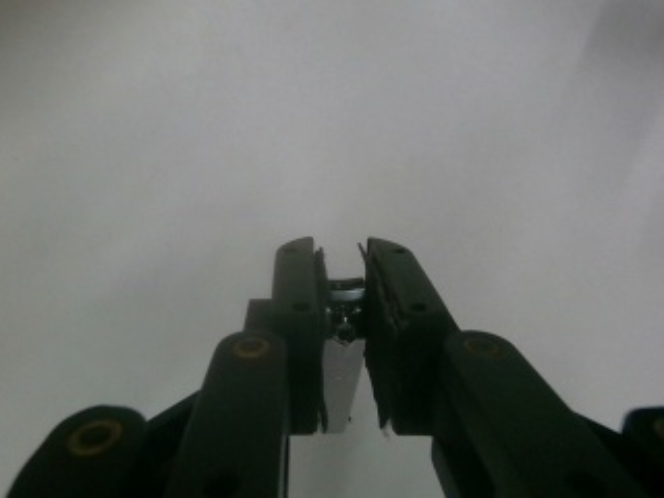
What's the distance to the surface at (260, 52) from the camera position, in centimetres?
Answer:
I'd estimate 16.6cm.
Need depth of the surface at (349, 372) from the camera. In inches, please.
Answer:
The surface at (349, 372) sits about 3.8in away.
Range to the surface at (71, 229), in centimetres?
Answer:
Its depth is about 12.9cm.
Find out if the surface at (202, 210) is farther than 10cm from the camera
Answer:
yes
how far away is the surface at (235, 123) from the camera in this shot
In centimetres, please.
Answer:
That's 15.6cm.
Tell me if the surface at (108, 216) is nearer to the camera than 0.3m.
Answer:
yes
